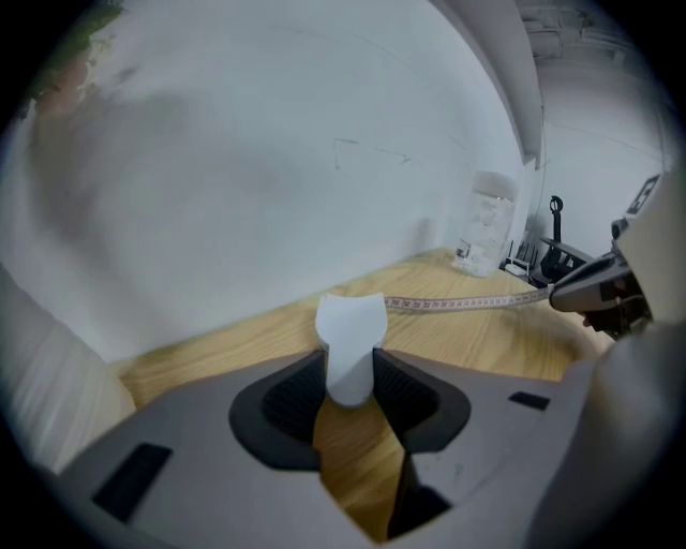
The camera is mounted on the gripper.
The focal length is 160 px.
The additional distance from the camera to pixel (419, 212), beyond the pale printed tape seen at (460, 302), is 2.7 in.
